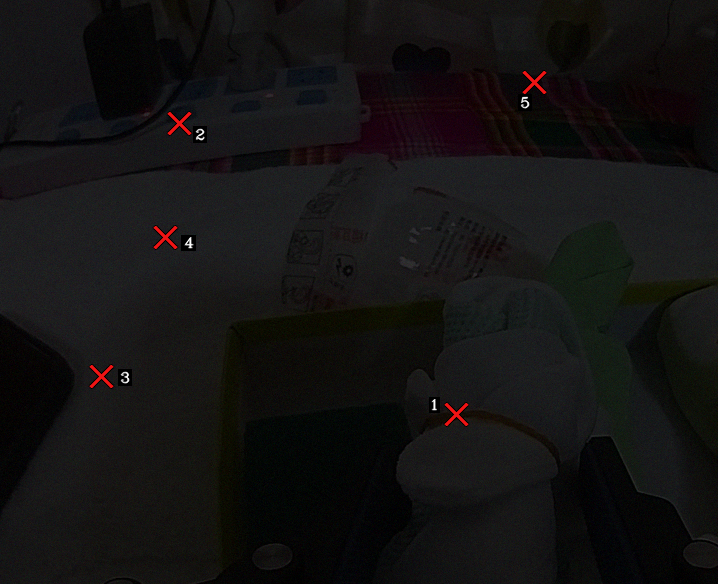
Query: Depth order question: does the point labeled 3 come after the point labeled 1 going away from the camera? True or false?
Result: True
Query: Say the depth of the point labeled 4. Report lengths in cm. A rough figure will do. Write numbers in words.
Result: Twenty-five centimetres
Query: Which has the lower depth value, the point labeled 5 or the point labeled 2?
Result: The point labeled 2
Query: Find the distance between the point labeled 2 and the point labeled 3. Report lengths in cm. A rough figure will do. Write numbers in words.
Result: Seventeen centimetres
